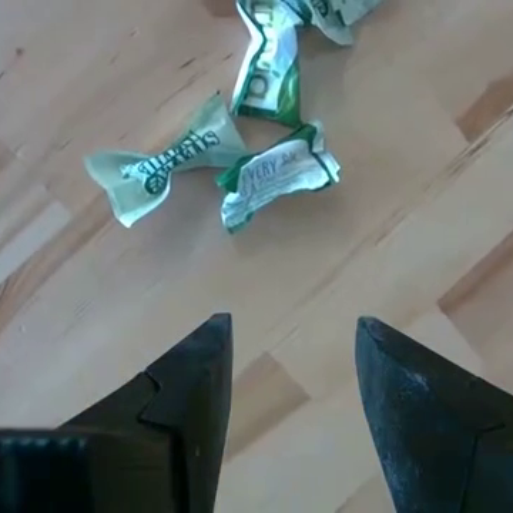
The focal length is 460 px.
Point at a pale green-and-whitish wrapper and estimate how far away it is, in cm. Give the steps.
Pixel: (130, 173)
Edges: (107, 192), (235, 130)
Size in the image = sqrt((235 - 107)^2 + (192 - 130)^2) = 142 px
True size ≈ 5.4 cm
Distance = focal length * true size / size in the image = 460 * 5.4 / 142 = 17.5 cm
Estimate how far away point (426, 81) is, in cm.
19.7
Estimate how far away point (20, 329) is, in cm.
18.3
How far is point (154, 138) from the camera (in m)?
0.182
